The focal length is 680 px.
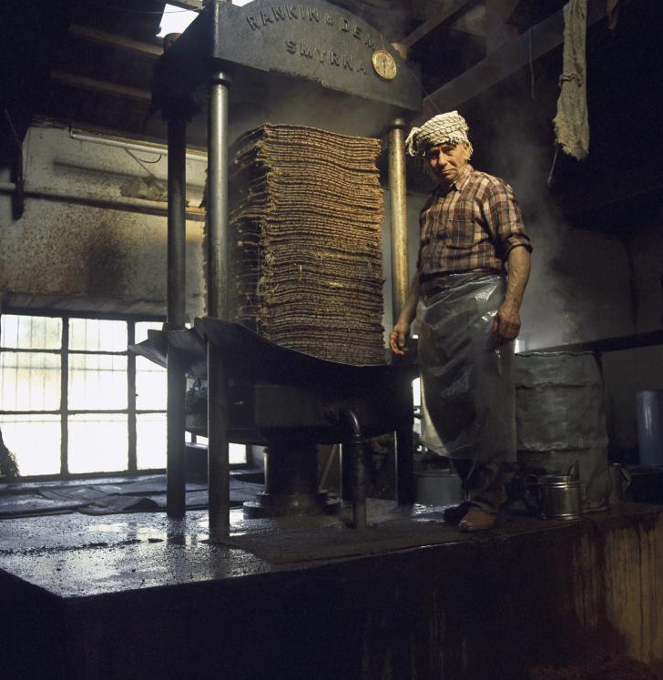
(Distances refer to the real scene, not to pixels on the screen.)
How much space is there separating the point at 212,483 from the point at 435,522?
1174mm

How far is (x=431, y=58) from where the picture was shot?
259 inches

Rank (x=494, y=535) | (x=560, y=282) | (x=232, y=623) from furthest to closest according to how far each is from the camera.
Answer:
(x=560, y=282), (x=494, y=535), (x=232, y=623)

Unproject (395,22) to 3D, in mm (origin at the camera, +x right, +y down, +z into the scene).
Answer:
(526, -2608, 5657)

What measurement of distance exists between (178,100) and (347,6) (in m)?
2.19

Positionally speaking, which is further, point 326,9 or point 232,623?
point 326,9

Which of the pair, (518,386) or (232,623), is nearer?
(232,623)

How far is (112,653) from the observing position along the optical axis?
2054mm

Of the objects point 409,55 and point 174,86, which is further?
point 409,55

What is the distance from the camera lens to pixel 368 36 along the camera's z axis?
400 cm

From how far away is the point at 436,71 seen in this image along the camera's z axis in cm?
672

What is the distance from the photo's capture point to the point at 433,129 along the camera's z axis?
3.58m

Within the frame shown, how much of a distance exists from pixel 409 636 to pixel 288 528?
887 millimetres

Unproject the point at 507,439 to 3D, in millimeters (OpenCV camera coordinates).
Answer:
(854, 482, 3306)

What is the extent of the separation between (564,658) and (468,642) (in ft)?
2.09

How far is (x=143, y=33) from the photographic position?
6.07 meters

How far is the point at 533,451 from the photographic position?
3.82 metres

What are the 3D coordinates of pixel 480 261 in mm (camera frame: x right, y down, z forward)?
(746, -392, 3433)

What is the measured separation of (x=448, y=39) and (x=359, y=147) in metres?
2.95

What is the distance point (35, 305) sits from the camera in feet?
22.3

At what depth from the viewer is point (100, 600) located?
2061mm

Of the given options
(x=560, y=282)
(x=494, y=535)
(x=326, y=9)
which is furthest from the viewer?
(x=560, y=282)

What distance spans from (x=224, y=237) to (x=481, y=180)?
1350 millimetres
